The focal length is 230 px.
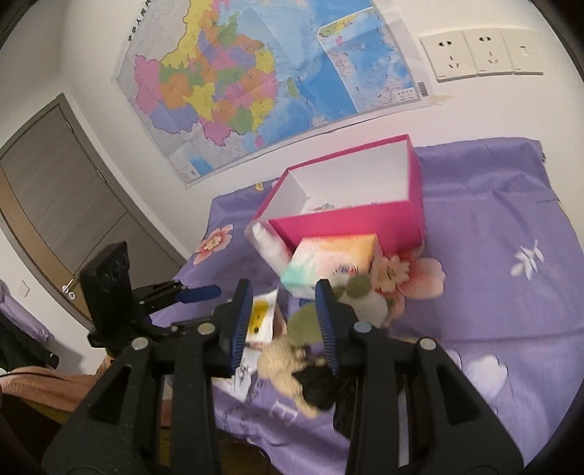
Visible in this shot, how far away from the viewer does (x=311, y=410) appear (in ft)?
0.593

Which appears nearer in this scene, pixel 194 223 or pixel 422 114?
pixel 422 114

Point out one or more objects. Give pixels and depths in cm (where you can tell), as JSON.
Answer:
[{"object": "turtle", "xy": [307, 325], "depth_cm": 25.0}, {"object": "map", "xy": [256, 84], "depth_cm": 42.9}, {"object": "door", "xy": [54, 201]}]

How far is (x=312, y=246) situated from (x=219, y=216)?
1.750 feet

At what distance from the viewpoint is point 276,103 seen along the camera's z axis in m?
0.447

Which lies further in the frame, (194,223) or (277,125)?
(194,223)

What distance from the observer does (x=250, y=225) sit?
1.172ft

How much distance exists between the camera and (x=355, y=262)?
0.268 metres

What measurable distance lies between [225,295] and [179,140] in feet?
1.898

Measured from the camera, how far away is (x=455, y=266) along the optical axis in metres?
0.229

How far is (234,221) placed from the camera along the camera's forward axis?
71.2cm

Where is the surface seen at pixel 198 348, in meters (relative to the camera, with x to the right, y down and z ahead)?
(-0.029, 0.040, 0.067)

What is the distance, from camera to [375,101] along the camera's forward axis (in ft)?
1.148

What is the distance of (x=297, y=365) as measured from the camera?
0.220 metres

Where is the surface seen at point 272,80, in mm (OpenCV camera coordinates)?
(-24, -322, 405)

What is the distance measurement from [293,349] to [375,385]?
0.735 ft

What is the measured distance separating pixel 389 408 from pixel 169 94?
0.804m

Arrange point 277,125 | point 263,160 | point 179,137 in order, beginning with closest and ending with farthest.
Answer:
1. point 277,125
2. point 263,160
3. point 179,137
